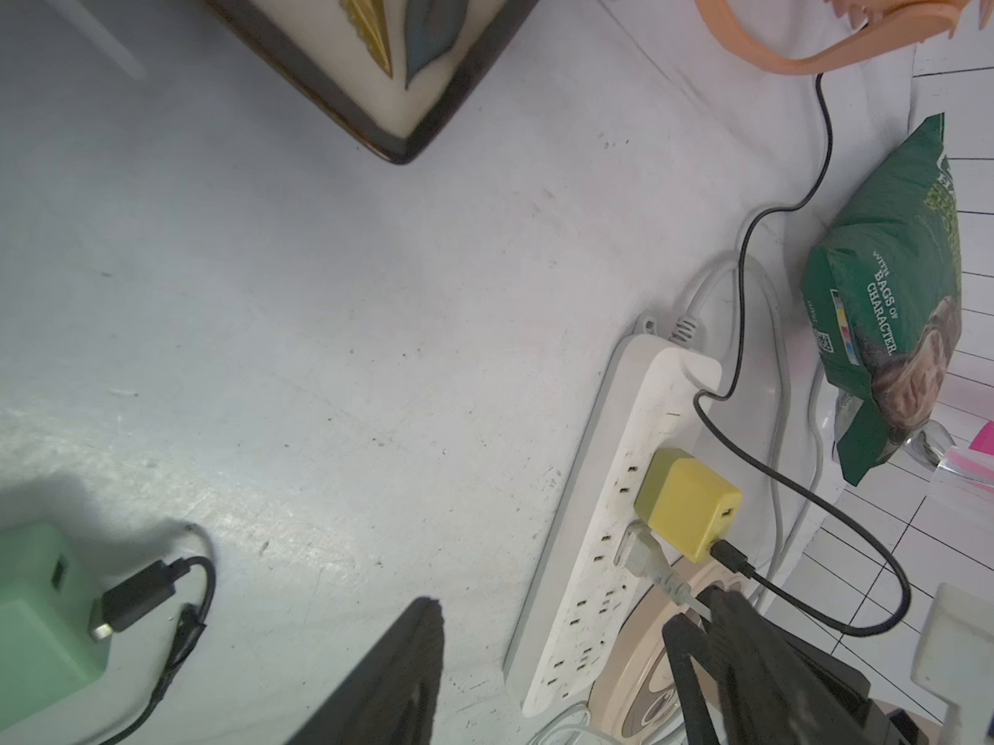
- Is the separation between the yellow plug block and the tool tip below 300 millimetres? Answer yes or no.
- yes
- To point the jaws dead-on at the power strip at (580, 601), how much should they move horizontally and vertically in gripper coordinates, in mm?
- 17 millimetres to the right, 151 millimetres down
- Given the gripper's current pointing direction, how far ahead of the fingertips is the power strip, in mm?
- approximately 112 millimetres
